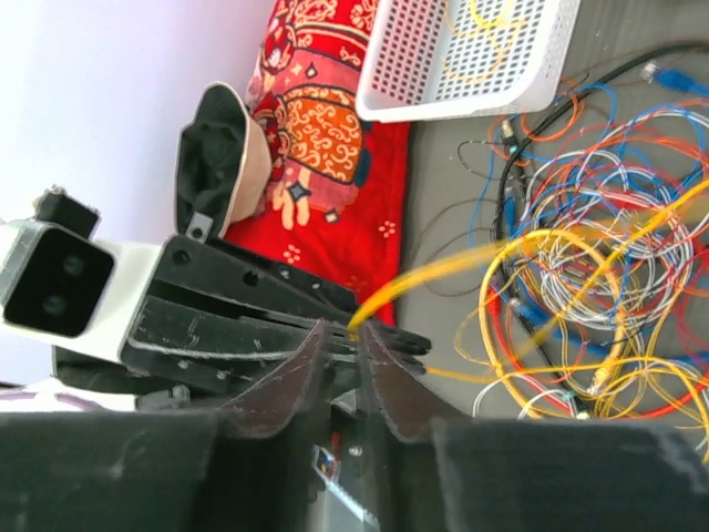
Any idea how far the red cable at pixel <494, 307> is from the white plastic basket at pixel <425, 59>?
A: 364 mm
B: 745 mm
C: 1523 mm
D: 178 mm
A
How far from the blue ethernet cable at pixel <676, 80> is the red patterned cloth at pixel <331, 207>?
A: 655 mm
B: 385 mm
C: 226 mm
B
